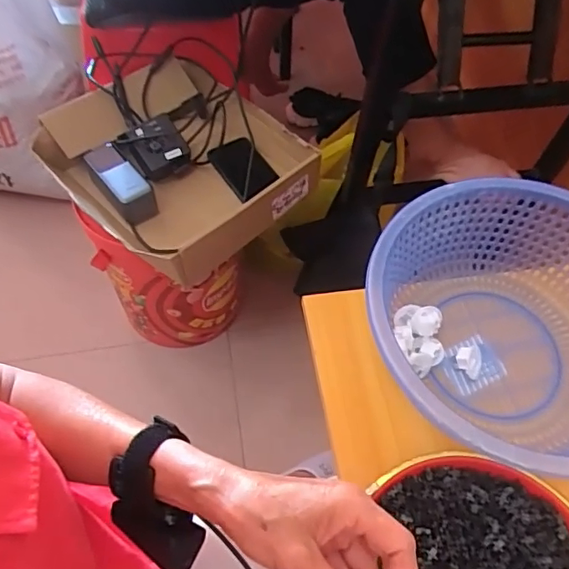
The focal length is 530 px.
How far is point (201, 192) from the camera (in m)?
0.77
